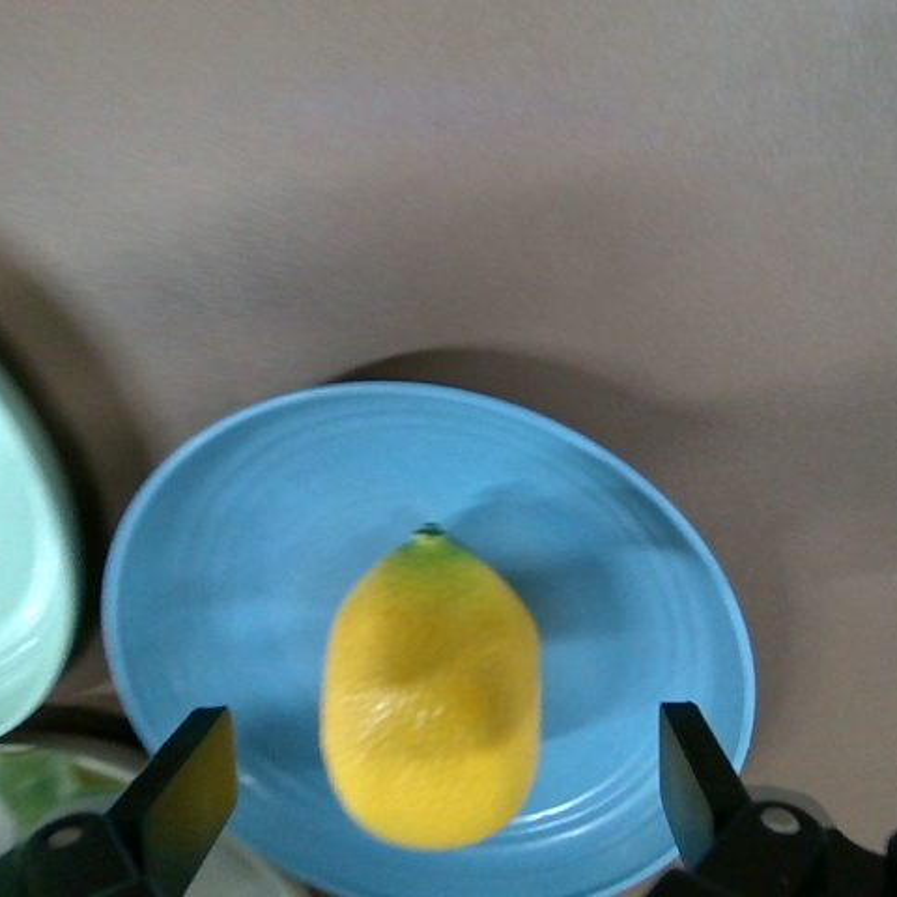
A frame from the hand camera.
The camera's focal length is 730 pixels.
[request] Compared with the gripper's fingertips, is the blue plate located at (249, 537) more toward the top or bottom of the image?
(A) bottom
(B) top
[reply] B
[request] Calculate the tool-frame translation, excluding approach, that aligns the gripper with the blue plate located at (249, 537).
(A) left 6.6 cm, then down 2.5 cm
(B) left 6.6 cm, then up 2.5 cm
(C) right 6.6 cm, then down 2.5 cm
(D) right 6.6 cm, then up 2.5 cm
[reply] B
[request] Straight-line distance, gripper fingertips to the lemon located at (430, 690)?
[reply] 1.2 cm.
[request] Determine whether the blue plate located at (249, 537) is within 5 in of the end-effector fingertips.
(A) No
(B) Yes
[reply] B
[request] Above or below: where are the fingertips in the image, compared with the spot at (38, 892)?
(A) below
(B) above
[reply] B
